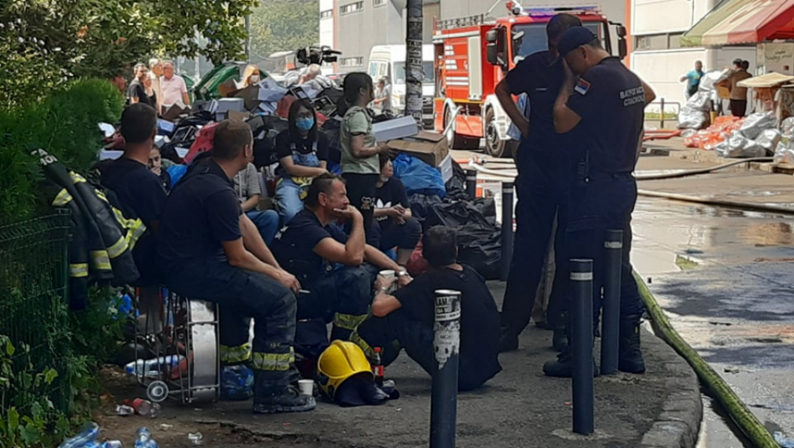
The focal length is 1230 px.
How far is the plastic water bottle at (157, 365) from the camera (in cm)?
711.3
